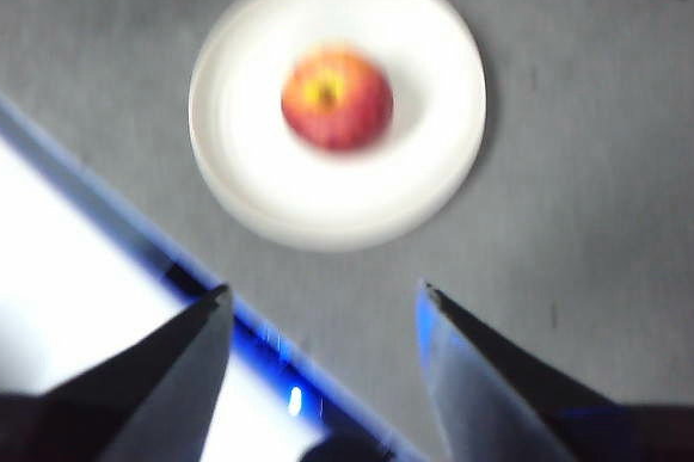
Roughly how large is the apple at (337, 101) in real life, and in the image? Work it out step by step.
True span ~ 6.6 cm
Opposite edges: (298, 62), (375, 138)
Span in the image = sqrt((375 - 298)**2 + (138 - 62)**2) = 108 px
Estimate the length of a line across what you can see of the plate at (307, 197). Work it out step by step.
True span ~ 20.1 cm
Opposite edges: (189, 105), (485, 105)
Span in the image = 485 - 189 = 296 px
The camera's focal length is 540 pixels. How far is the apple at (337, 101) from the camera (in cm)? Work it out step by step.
Depth = focal length * true span / span in the image = 540 * 6.6 / 108 = 33.0 cm
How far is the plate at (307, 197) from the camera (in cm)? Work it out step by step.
Depth = focal length * true span / span in the image = 540 * 20.1 / 296 = 36.7 cm
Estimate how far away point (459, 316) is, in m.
0.112
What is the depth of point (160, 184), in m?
0.391
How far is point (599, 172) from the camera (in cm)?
35.2
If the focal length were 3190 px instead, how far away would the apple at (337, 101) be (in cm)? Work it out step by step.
Depth = focal length * true span / span in the image = 3190 * 6.6 / 108 = 194.9 cm
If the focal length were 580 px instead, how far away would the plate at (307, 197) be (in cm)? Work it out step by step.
Depth = focal length * true span / span in the image = 580 * 20.1 / 296 = 39.4 cm
